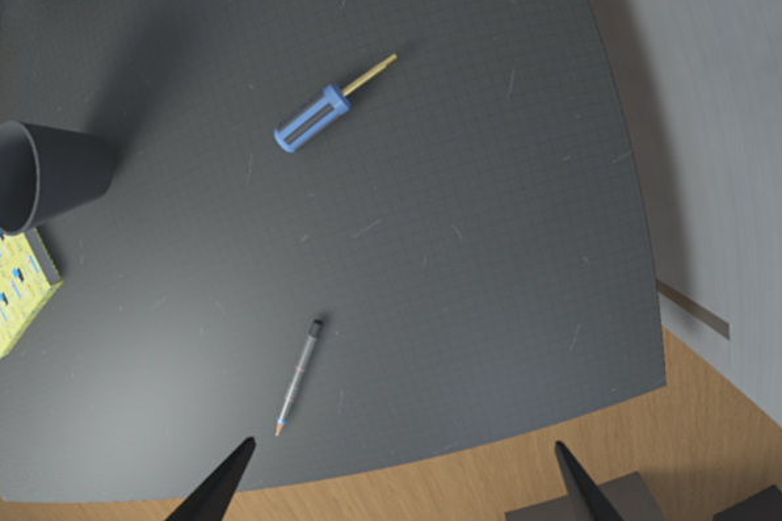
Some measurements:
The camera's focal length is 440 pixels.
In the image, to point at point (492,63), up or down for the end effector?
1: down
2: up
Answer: 2
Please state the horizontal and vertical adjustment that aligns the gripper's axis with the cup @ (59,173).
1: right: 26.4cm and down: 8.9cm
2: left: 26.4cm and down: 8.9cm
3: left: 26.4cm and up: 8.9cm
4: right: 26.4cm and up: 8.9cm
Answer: 3
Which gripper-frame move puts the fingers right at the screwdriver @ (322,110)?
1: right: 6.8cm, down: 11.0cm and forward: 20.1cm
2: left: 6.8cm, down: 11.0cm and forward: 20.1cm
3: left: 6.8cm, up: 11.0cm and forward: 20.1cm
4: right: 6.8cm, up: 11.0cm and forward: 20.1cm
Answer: 3
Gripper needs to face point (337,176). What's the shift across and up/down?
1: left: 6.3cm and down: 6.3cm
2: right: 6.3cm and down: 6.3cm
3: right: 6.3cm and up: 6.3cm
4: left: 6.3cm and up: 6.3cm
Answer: 4
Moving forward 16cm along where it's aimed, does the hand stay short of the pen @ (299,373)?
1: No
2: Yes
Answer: 2
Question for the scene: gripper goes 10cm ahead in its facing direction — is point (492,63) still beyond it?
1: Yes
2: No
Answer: 1
